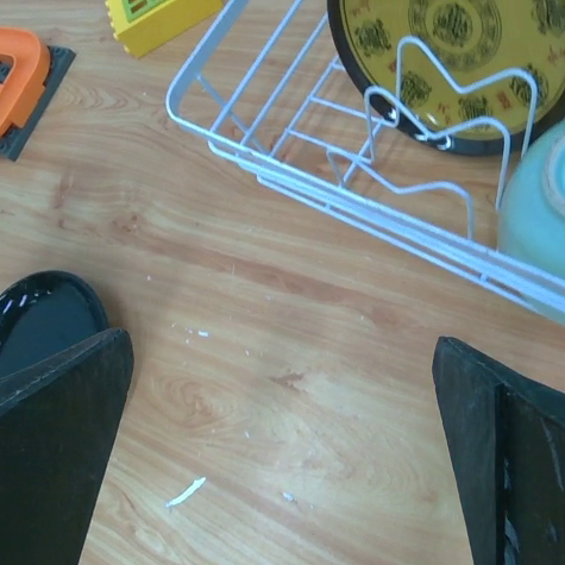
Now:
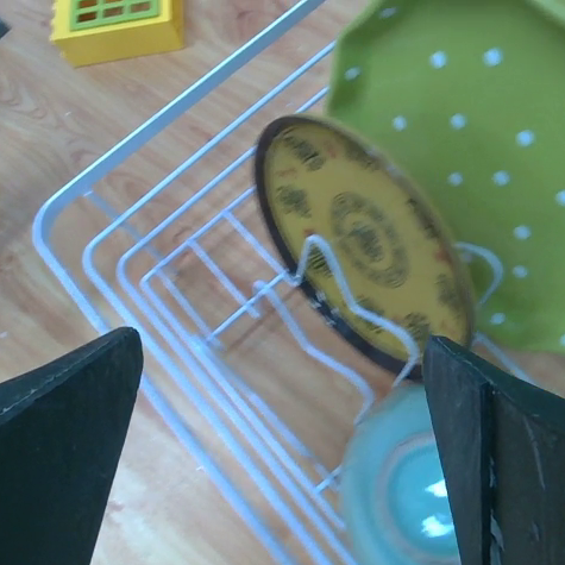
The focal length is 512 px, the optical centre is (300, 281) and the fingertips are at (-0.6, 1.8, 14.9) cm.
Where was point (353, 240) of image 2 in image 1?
[439, 38]
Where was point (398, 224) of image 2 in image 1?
out of view
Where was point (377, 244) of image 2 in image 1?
[463, 18]
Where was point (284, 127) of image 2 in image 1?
out of view
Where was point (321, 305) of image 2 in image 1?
[426, 134]
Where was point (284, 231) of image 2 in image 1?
[372, 75]
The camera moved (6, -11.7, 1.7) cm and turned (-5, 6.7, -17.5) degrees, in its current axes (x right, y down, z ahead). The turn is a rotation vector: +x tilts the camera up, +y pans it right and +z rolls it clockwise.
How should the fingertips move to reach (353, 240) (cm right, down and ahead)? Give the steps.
In image 1: (439, 38)
Lens distortion: small
Corrected for the turn = (439, 38) rotated by (5, -6.7, 17.5) degrees = (455, 36)
Shift in y = 36 - 240 = -204 px
Pixels from centre = 36 - 281 = -245 px
Depth = (focal length * move down - pixels from centre * move ahead) / shift = (512 * (-11.7) - (-245) * 1.7) / (-204) = (-5990.4 - (-416.5)) / (-204) = -5573.9 / (-204) = 27.3 cm
Right of the camera = (x - centre x) * depth / focal length = (353 - 300) * 27.3 / 512 = 2.8 cm
Down from the camera = (y - centre y) * depth / focal length = (240 - 281) * 27.3 / 512 = -2.2 cm
Offset = (right, down, depth) - fingertips = (2.8, -2.2, 27.3) - (-0.6, 1.8, 14.9) = (3.4, -4.0, 12.4) cm
Between the fingers? no
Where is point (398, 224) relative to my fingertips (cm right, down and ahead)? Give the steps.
In image 1: out of view, so can't triangulate
Depth by eye ≈ 22.6 cm
Right of the camera = (x - centre x) * depth / focal length = (398 - 300) * 22.6 / 512 = 4.3 cm
Down from the camera = (y - centre y) * depth / focal length = (224 - 281) * 22.6 / 512 = -2.5 cm
Offset = (right, down, depth) - fingertips = (4.3, -2.5, 22.6) - (-0.6, 1.8, 14.9) = (4.9, -4.3, 7.7) cm
Between the fingers? no
